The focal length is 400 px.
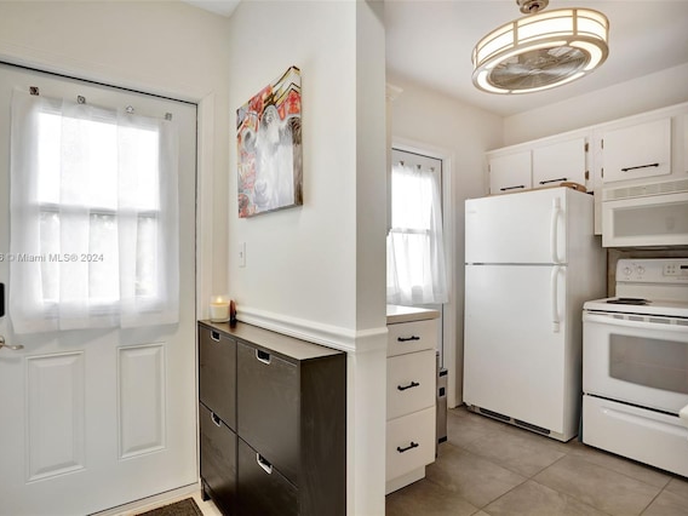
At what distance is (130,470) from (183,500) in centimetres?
32

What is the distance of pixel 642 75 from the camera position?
303 centimetres

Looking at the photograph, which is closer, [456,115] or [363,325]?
[363,325]

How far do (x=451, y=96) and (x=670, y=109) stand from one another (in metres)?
1.51

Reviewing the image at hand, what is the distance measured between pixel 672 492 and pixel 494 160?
8.72 feet

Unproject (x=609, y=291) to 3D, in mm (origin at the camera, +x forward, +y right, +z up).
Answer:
(3200, 2110, -264)

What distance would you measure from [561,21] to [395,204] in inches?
68.5

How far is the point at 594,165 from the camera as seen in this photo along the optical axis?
308cm

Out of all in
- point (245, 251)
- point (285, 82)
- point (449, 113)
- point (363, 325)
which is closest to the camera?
point (363, 325)

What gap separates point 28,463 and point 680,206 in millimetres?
3973

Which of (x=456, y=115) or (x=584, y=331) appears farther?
(x=456, y=115)

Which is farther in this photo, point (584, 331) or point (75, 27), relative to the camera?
point (584, 331)

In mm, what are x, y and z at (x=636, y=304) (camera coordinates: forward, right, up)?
(2667, 1932, -308)

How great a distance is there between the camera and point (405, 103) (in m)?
3.13

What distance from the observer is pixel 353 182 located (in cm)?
141

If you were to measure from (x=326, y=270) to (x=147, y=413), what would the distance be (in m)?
1.37

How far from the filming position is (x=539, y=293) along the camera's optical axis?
2905mm

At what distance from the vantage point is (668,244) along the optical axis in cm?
265

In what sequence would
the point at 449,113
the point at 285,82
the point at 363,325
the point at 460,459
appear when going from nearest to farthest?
the point at 363,325 < the point at 285,82 < the point at 460,459 < the point at 449,113

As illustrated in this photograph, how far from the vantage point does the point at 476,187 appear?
3.67 metres

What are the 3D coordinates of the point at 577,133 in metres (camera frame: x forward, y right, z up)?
(3.15, 1.83, 0.97)

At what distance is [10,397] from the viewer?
1.76m

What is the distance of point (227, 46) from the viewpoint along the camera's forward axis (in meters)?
2.30
